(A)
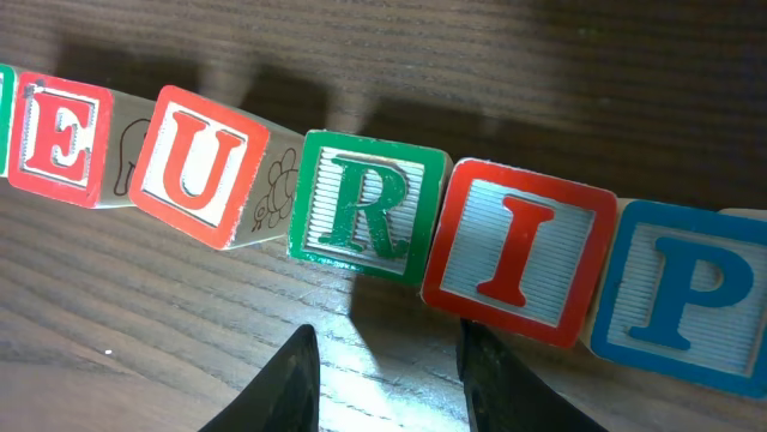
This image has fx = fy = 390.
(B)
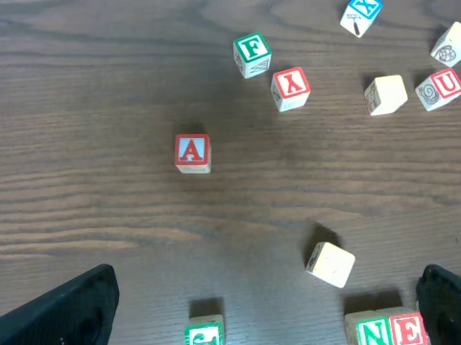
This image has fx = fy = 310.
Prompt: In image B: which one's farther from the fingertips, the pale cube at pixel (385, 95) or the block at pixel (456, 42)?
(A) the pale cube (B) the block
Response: B

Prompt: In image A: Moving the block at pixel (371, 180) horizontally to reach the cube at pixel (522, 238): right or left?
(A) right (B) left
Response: A

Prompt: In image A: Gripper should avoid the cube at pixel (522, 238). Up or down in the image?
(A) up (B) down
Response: B

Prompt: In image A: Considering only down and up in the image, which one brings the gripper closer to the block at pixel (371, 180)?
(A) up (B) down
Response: A

